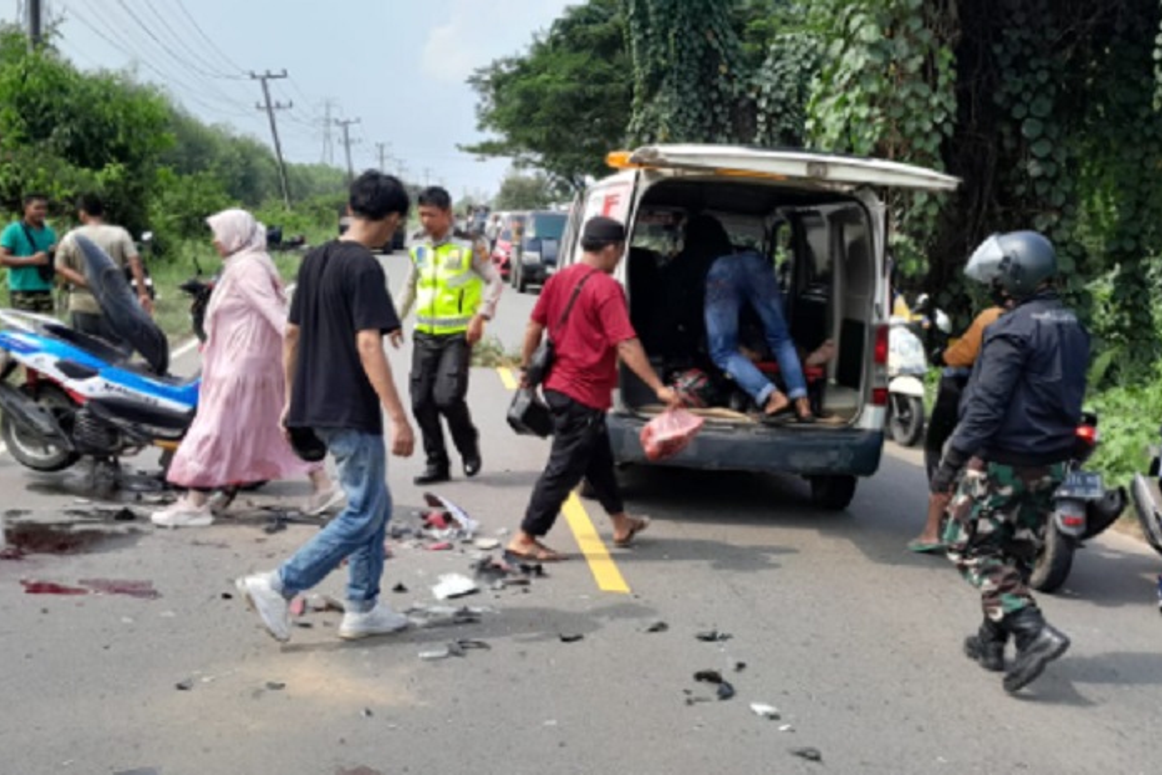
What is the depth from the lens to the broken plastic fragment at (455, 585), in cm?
625.4
